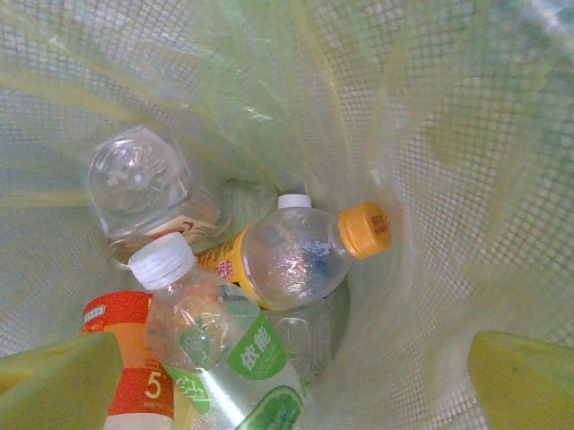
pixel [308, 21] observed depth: 118 mm
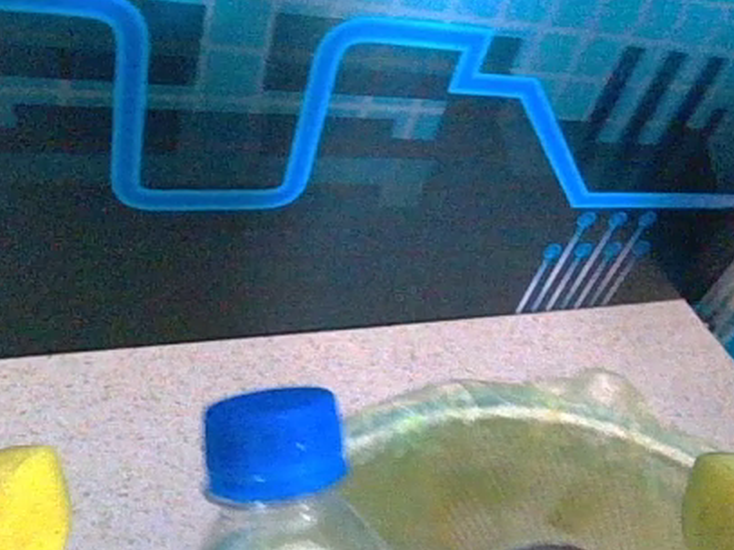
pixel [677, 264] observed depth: 744 mm
